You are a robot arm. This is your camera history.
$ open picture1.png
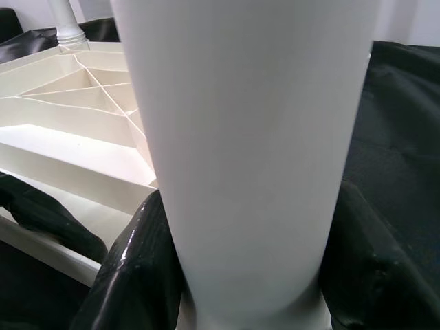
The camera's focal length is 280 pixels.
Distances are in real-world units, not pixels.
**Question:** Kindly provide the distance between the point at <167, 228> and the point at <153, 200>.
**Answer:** 1.0 cm.

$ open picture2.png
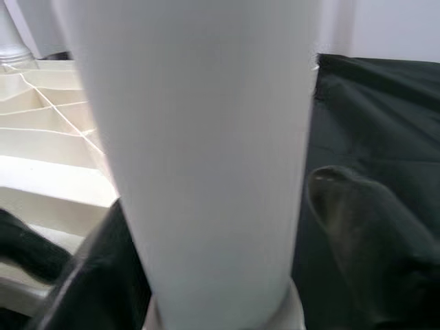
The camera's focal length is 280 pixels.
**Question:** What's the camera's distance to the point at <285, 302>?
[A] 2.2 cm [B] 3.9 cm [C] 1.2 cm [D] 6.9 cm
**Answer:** [D]

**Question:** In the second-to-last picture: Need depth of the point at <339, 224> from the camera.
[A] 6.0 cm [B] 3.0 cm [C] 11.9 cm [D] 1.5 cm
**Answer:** [A]

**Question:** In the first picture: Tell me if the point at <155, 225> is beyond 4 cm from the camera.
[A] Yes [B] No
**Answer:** [A]

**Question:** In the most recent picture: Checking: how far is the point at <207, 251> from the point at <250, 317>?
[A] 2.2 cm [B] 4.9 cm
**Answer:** [A]

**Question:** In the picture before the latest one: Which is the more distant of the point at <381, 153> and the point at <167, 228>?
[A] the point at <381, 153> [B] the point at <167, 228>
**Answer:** [A]

